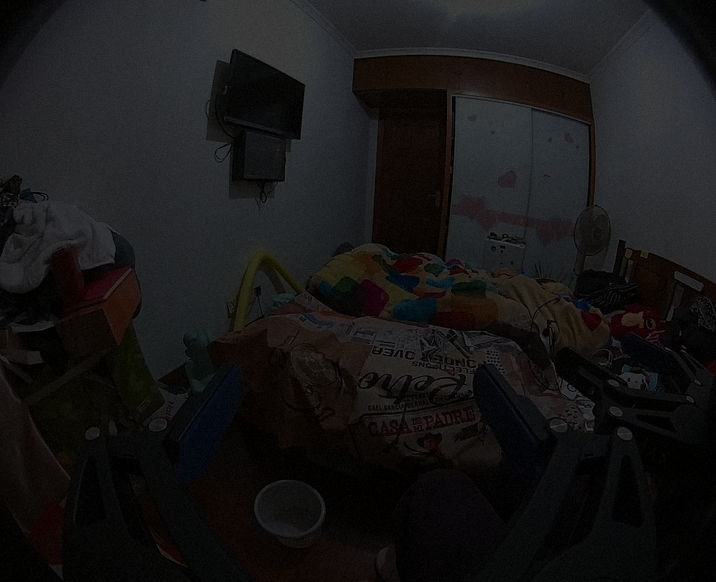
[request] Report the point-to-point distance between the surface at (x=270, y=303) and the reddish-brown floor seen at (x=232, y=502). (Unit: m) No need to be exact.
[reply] 0.9 m
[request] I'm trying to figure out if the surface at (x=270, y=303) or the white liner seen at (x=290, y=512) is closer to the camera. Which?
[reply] The white liner seen at (x=290, y=512)
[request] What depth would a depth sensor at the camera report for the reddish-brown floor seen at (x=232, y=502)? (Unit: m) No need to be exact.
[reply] 0.6 m
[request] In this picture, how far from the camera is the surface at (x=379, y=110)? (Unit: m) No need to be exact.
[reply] 3.0 m
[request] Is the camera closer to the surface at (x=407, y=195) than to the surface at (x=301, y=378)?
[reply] No
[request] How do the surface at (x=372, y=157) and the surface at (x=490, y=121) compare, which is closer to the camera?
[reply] The surface at (x=490, y=121)
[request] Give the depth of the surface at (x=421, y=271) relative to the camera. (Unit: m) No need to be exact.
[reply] 1.3 m
